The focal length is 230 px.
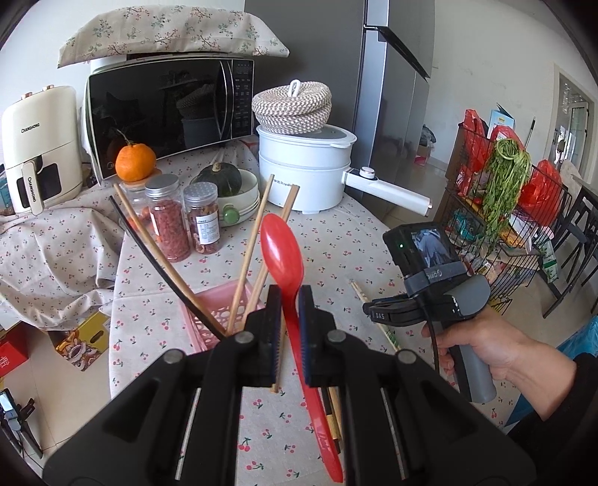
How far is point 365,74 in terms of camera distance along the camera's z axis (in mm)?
498

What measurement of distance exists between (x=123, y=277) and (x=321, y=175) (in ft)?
1.432

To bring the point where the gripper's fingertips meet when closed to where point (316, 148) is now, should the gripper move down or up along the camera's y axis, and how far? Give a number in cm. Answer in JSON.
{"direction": "up", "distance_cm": 20.3}

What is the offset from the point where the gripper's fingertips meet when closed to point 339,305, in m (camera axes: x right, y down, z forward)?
(0.078, 0.074, 0.205)

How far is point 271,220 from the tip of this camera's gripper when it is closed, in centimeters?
4.6

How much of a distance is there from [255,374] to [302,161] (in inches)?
16.85

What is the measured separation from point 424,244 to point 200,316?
236 millimetres

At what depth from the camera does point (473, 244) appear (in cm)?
44.3

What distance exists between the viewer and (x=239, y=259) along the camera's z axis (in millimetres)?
401

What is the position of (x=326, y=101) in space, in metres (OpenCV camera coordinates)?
(0.073, -0.265, 0.397)

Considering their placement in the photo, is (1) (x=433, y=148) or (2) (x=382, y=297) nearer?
(2) (x=382, y=297)

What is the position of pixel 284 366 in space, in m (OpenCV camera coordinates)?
(-0.005, 0.163, 0.251)

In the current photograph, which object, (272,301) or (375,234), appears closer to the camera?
(272,301)

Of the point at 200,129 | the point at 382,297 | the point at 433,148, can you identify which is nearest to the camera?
the point at 382,297

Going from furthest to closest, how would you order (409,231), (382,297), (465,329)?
(382,297) → (409,231) → (465,329)

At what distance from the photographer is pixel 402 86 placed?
0.606m

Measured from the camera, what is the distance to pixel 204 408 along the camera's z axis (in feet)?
0.147

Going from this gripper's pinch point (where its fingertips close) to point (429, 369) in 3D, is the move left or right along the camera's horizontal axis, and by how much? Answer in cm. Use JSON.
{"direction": "right", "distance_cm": 4.7}

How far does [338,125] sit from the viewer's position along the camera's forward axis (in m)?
0.632

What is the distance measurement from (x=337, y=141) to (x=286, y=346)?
1.260ft

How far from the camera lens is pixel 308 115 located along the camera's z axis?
1.329 ft

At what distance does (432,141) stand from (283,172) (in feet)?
8.213

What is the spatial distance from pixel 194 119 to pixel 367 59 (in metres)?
0.494

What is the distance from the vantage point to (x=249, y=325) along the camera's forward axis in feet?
0.287

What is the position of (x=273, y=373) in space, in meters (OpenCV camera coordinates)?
(-0.005, 0.047, 0.067)

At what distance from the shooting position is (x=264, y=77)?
71.0 cm
